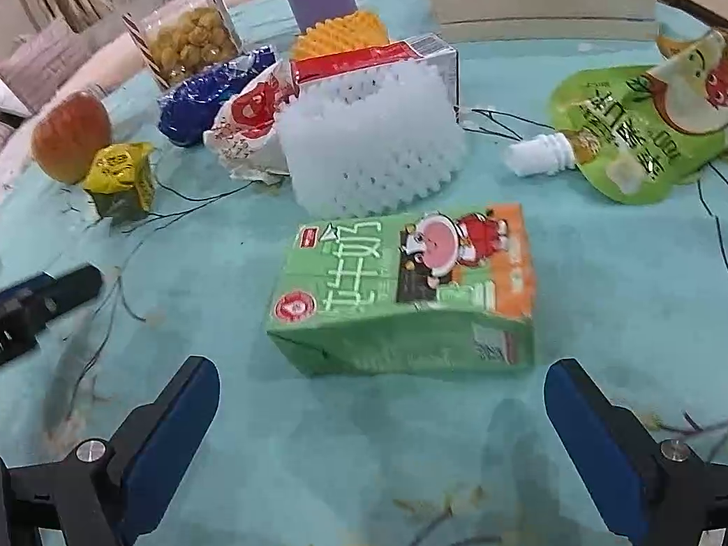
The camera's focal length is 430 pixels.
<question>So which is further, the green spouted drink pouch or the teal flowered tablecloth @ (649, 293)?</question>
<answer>the green spouted drink pouch</answer>
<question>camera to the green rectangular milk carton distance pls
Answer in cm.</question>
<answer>12.0 cm</answer>
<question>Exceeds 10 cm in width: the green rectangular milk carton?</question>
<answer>no</answer>
